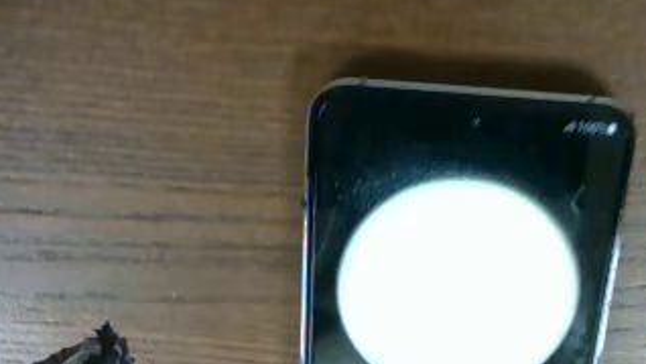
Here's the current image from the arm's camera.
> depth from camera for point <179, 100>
I'd estimate 6.2in.
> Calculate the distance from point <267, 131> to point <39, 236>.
Roughly 2.4in in a straight line.
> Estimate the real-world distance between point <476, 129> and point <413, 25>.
It comes to 1.0in.
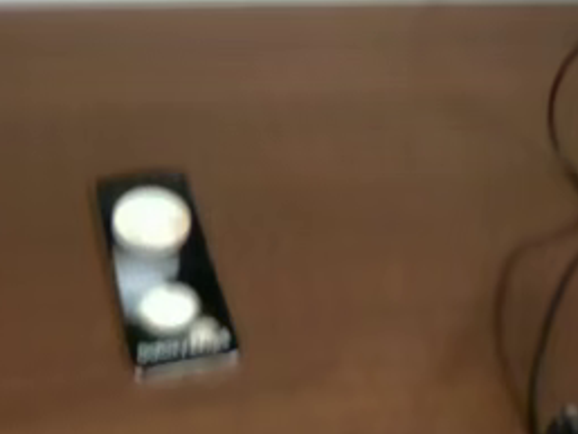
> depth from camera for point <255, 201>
I'd estimate 22.4in.
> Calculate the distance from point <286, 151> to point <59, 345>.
Roughly 9.9in in a straight line.
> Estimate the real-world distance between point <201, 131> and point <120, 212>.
It comes to 4.6in.
